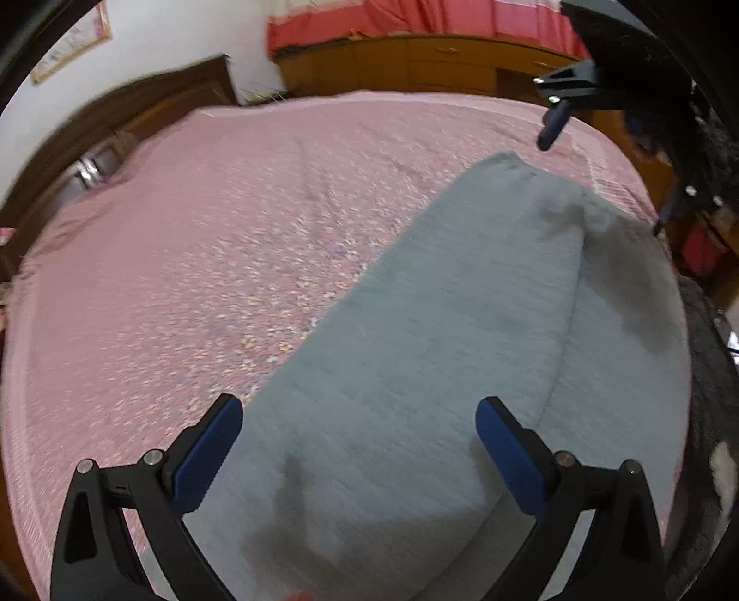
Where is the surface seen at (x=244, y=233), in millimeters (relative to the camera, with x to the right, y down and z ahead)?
(-126, -89, 286)

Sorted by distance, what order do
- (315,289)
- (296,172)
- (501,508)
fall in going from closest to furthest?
(501,508) < (315,289) < (296,172)

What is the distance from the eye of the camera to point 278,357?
18.5 cm

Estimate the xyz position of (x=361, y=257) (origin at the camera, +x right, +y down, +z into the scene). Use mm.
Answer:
(2, -47, 229)

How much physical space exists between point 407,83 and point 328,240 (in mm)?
1727

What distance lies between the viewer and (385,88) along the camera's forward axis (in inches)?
54.40

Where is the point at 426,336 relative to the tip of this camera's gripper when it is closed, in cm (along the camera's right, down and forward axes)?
(4.1, -2.1, 3.5)

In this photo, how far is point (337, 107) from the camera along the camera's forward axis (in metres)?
0.62

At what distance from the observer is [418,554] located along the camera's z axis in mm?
95

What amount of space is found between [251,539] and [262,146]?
2.052 feet

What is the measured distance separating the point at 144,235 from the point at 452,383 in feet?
1.66

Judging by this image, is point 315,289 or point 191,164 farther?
point 191,164

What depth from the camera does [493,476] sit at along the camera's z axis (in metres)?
0.11

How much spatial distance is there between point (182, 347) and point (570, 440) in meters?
0.29

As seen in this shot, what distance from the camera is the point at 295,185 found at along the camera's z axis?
332mm

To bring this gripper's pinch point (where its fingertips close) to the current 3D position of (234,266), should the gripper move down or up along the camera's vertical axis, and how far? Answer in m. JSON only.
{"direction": "up", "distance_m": 0.080}

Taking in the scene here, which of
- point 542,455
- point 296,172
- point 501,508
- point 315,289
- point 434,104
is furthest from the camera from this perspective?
point 434,104

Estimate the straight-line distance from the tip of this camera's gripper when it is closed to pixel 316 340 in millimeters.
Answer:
59

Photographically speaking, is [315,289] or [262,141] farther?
[262,141]

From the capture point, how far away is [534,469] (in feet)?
0.20

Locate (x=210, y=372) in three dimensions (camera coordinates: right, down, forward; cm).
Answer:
(-11.0, 4.3, 18.5)

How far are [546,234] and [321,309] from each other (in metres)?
0.20

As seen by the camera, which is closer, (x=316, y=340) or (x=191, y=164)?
(x=316, y=340)

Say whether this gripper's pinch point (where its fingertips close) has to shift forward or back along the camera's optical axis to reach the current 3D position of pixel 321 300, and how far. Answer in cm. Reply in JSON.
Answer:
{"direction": "forward", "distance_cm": 7.8}

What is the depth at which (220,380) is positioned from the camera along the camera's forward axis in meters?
0.18

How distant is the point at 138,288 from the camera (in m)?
0.27

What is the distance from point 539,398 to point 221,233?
0.34 metres
